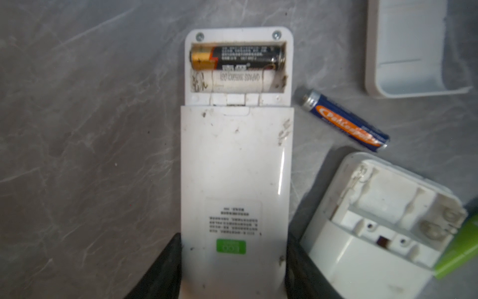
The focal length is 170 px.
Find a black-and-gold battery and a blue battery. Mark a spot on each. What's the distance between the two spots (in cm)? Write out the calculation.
Black-and-gold battery: at (208, 57), depth: about 8.2 cm
Blue battery: at (324, 108), depth: about 8.1 cm
Difference across the image: about 6.1 cm
Depth difference = 8.2 - 8.1 = 0.1 cm
Straight-line distance = sqrt(difference across the image^2 + depth difference^2) = sqrt(6.1^2 + 0.1^2) = 6.1 cm
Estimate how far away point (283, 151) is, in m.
0.078
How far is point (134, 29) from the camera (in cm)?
9.9
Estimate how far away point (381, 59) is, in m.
0.080
